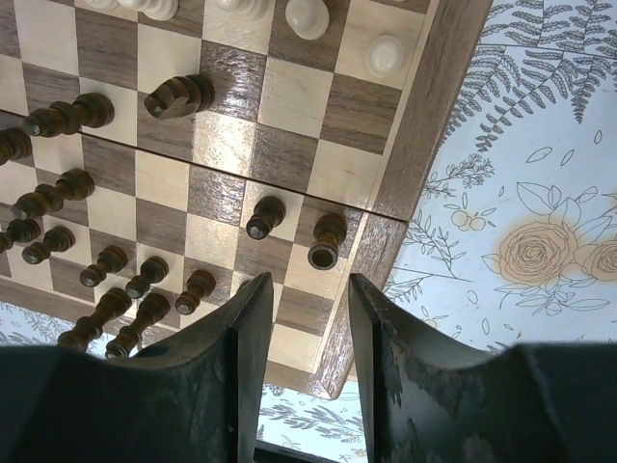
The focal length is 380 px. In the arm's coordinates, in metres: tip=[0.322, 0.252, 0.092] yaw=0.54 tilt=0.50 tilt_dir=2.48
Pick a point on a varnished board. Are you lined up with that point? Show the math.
Varnished board: pixel (172, 209)
Spot straight below the gripper: (318, 257)
Gap right in the image ≈ -0.088 m
Gap up in the image ≈ 0.007 m
Image right, in the arm's axes = (cos(yaw), sin(yaw)) = (cos(0.54), sin(0.54)) = (0.858, 0.514)
Image up, in the arm's axes = (-sin(yaw), cos(yaw)) = (-0.514, 0.858)
Move = gap right × image right + gap up × image up = -0.088 × (0.858, 0.514) + 0.007 × (-0.514, 0.858) = (-0.079, -0.039) m
Target = tip + move = (0.322, 0.252) + (-0.079, -0.039) = (0.243, 0.213) m
Length of the move = √((-0.079)² + (-0.039)²) = 0.088 m
Lined up (within 0.02 m)? 0.088 ≥ 0.02, so no
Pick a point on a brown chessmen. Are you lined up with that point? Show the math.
Brown chessmen: pixel (114, 303)
Spot straight below the gripper: (318, 257)
Gap right in the image ≈ -0.134 m
Gap up in the image ≈ -0.055 m
Image right, in the arm's axes = (cos(yaw), sin(yaw)) = (cos(0.54), sin(0.54)) = (0.858, 0.514)
Image up, in the arm's axes = (-sin(yaw), cos(yaw)) = (-0.514, 0.858)
Move = gap right × image right + gap up × image up = -0.134 × (0.858, 0.514) + (-0.055) × (-0.514, 0.858) = (-0.087, -0.116) m
Target = tip + move = (0.322, 0.252) + (-0.087, -0.116) = (0.235, 0.136) m
Length of the move = √((-0.087)² + (-0.116)²) = 0.145 m
Lined up (within 0.02 m)? 0.145 ≥ 0.02, so no
